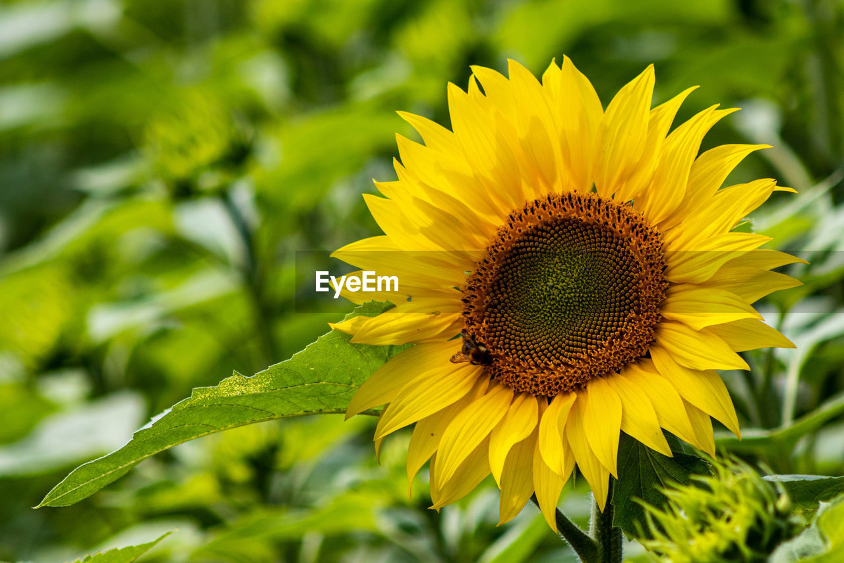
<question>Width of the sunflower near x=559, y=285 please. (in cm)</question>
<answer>17 cm</answer>
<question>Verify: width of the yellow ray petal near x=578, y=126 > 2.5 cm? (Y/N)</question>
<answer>N</answer>
